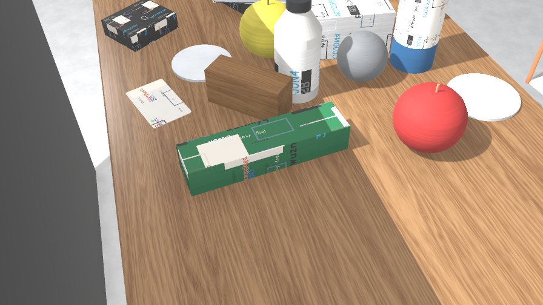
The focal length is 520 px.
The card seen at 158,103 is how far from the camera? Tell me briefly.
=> The card seen at 158,103 sits about 26.7 inches away.
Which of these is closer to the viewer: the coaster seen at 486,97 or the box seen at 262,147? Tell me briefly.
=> The box.
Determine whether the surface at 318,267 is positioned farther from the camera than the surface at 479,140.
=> No.
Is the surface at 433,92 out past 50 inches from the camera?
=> No.
